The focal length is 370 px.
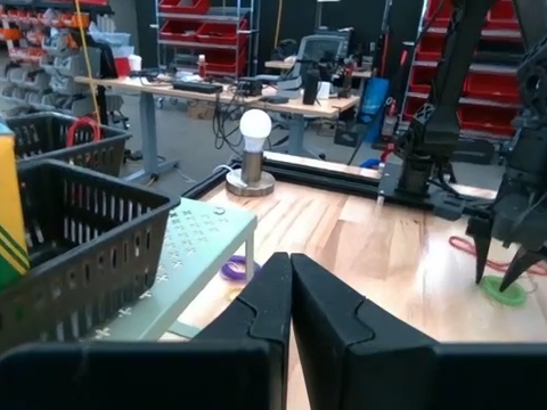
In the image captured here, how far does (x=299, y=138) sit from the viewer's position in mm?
2395

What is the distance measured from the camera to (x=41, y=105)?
105.23 inches

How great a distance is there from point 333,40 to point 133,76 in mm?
1412

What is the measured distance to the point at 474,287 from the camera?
0.490m

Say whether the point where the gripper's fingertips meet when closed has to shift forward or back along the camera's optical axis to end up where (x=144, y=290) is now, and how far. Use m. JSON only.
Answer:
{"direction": "forward", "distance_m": 0.087}

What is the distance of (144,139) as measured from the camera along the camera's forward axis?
2840 millimetres

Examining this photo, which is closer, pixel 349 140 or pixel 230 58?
pixel 349 140

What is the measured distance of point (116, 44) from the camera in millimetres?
2445

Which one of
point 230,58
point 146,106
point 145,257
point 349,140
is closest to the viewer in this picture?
point 145,257

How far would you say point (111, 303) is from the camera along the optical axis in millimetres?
171

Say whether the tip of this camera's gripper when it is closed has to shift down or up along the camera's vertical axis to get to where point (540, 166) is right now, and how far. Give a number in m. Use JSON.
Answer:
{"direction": "up", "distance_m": 0.062}

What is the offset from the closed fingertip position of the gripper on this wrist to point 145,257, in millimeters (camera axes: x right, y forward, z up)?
(-69, 71, -6)

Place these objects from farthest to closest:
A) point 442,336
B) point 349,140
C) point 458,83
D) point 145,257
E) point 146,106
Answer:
1. point 146,106
2. point 349,140
3. point 458,83
4. point 442,336
5. point 145,257

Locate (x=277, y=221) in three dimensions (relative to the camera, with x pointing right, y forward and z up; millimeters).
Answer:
(6, 621, -28)

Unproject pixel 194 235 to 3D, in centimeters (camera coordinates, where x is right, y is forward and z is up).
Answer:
(-5.7, 26.3, -2.2)

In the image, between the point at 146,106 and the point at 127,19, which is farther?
the point at 127,19

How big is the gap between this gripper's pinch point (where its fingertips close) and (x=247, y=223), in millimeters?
176

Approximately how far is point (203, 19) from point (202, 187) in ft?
14.899

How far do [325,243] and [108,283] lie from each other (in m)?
0.435

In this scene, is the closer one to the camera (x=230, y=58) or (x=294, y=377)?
(x=294, y=377)

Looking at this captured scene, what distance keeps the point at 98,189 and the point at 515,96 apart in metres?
4.270

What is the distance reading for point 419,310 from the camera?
44.0 cm

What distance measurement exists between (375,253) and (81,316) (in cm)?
46.2

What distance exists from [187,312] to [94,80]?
92.77 inches

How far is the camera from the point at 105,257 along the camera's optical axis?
152 mm

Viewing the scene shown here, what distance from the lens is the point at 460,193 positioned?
0.735 m

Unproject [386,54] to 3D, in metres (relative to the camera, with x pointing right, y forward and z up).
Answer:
(1.145, 3.792, 1.529)
